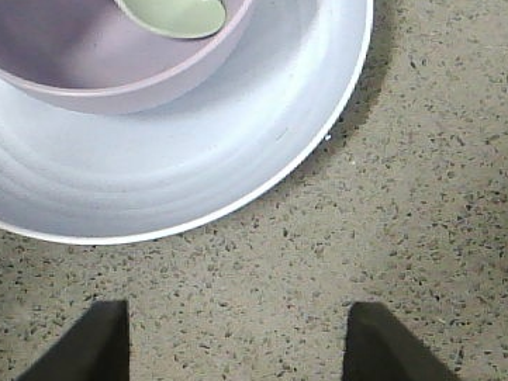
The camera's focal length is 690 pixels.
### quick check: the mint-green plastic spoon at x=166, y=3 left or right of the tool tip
left

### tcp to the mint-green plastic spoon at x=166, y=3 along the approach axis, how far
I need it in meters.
~0.232 m

